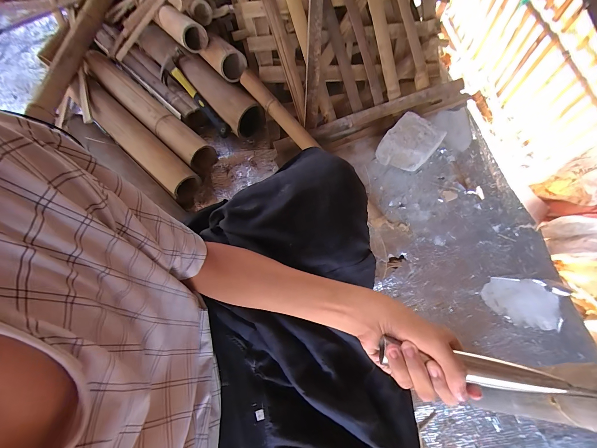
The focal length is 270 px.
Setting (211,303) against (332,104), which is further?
(332,104)

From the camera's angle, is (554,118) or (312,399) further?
(554,118)

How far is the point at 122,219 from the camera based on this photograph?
24.7 centimetres

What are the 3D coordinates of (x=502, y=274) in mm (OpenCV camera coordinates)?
(469, 117, 611)

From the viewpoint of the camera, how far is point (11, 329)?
15.6 centimetres

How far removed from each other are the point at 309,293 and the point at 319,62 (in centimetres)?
62.6

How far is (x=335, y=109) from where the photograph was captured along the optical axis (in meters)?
0.73

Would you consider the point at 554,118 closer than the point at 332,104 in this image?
No

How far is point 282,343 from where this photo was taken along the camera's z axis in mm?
413

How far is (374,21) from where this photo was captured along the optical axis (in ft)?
2.32

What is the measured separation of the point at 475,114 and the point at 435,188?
3.208 feet

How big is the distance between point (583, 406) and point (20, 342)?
1.749 feet

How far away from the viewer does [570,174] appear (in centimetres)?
103.1

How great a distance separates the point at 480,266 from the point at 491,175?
0.830ft

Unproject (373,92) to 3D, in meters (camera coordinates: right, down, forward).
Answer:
(0.198, -0.347, 0.700)

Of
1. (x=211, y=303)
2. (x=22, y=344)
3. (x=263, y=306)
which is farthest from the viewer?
(x=211, y=303)

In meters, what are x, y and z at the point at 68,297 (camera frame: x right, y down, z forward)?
(-0.167, 0.053, 0.193)

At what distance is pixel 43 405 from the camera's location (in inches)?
6.61

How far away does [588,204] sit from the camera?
94.7 cm

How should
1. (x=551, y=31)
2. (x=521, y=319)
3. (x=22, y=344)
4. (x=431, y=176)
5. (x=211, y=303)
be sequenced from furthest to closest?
(x=551, y=31) > (x=431, y=176) > (x=521, y=319) > (x=211, y=303) > (x=22, y=344)

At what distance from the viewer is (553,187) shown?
43.48 inches

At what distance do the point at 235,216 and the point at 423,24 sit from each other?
0.74 meters

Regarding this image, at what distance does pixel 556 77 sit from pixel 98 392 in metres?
1.84
